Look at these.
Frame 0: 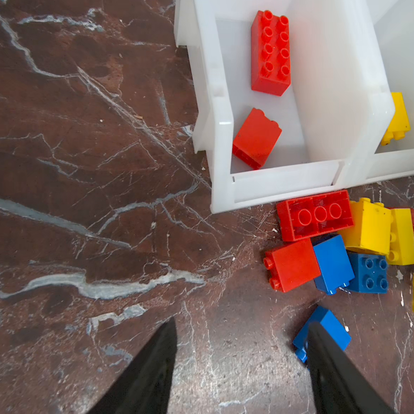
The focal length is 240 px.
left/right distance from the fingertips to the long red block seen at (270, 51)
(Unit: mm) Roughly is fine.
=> right 29 mm
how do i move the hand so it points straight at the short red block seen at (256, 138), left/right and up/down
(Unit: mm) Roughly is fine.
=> right 15 mm and up 40 mm
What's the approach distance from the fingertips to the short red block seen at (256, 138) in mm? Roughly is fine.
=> 141 mm
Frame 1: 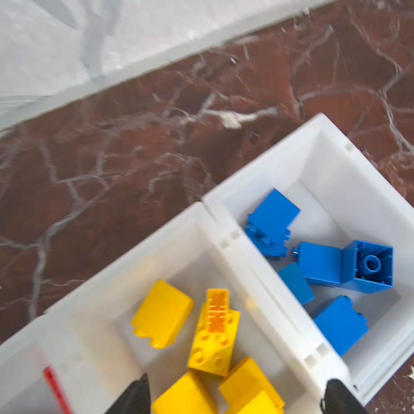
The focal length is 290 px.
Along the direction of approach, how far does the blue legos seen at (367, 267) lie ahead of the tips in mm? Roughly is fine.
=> 131 mm
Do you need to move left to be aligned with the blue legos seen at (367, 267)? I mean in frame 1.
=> no
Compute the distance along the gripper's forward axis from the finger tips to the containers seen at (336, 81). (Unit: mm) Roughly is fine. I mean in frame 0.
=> 146 mm
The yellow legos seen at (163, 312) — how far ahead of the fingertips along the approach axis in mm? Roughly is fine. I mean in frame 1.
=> 114 mm
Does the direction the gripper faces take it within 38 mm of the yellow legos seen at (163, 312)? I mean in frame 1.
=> no
